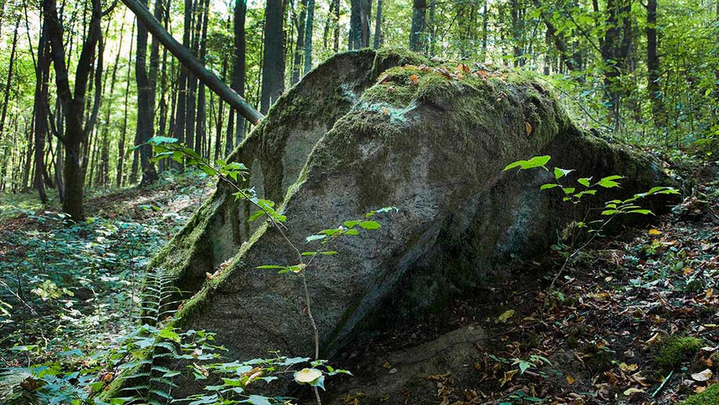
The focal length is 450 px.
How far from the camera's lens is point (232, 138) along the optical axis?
1831 cm

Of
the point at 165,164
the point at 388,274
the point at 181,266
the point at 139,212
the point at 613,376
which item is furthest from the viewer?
the point at 165,164

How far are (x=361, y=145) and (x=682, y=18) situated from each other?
10223 millimetres

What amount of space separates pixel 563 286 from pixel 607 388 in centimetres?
128

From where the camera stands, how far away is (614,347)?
3.34 m

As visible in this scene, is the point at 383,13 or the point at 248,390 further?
the point at 383,13

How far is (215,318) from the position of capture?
3.35 m

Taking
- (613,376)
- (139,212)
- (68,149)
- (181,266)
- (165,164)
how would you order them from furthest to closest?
(165,164) > (139,212) > (68,149) > (181,266) > (613,376)

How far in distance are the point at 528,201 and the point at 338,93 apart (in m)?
2.34

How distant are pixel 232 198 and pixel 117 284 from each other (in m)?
2.95

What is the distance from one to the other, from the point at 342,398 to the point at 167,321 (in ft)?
5.16

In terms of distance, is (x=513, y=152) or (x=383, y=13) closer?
(x=513, y=152)

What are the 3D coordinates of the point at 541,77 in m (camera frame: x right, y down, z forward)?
(2.57, -1.77, 6.35)

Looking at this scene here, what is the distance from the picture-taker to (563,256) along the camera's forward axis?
15.0 ft

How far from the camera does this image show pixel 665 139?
7102 millimetres

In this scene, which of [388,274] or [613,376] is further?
[388,274]

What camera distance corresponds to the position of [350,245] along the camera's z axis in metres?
3.36

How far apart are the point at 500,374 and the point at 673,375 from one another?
3.58 feet

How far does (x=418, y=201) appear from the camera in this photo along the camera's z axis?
137 inches

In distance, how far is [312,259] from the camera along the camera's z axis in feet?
10.3

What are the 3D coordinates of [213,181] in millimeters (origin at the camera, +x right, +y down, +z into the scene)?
(-3338, -488, 10289)

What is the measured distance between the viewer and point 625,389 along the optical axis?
293 cm

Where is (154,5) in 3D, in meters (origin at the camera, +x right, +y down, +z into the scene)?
(-8.27, -7.94, 18.12)
